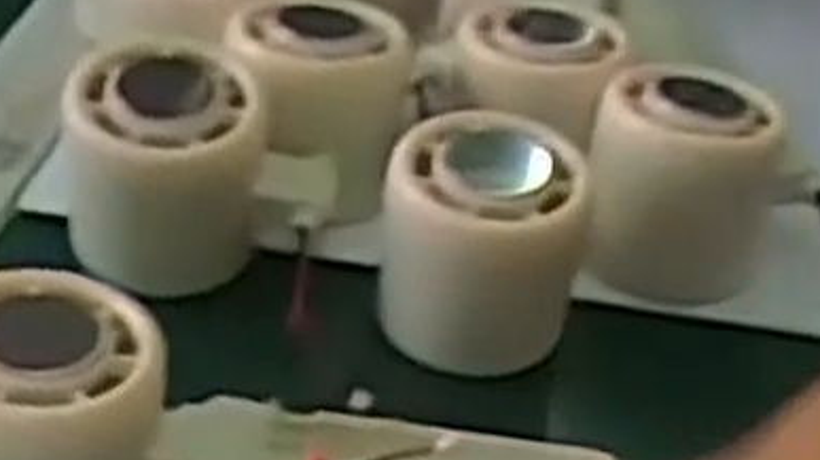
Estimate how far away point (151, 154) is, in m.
0.448
